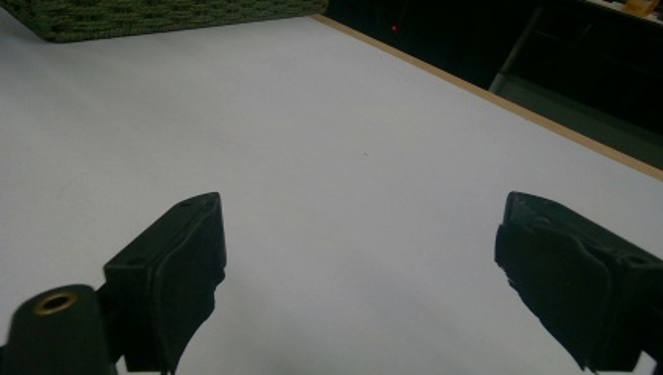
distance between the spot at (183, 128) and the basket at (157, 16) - 7 inches
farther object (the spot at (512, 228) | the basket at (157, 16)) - the basket at (157, 16)
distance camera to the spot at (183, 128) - 9 inches
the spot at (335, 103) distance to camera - 12 inches
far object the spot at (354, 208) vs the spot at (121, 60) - the spot at (121, 60)
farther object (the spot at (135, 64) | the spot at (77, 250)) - the spot at (135, 64)
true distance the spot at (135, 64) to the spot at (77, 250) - 8 inches
